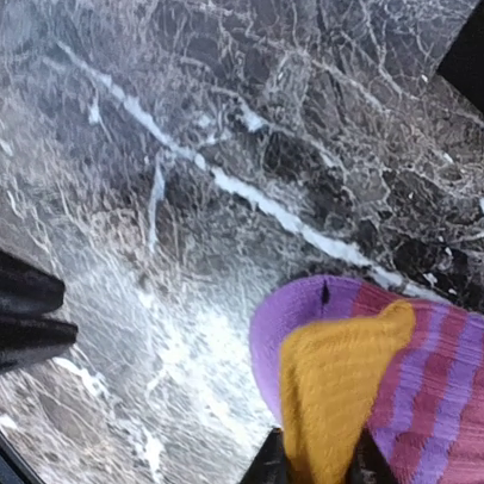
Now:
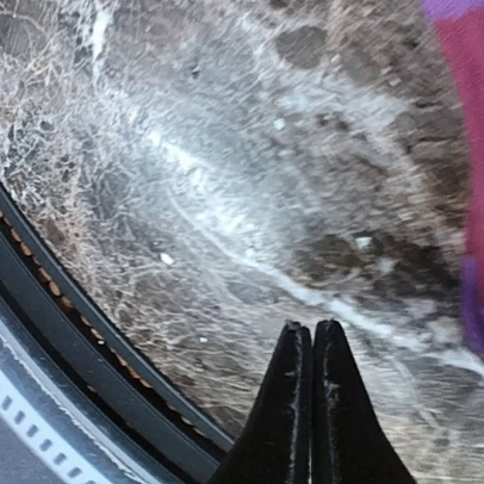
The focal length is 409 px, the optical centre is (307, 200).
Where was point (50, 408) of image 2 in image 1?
out of view
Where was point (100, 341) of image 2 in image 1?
out of view
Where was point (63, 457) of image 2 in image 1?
out of view
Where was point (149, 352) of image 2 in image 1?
out of view
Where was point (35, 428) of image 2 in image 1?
out of view
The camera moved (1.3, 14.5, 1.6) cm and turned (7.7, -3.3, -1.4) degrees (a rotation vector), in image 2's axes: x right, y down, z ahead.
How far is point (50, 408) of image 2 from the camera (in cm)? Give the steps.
Same point in image 1: out of view, so can't triangulate
Depth ≈ 16.1 cm
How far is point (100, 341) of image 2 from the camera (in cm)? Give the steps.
Same point in image 1: out of view, so can't triangulate
Depth ≈ 15.5 cm
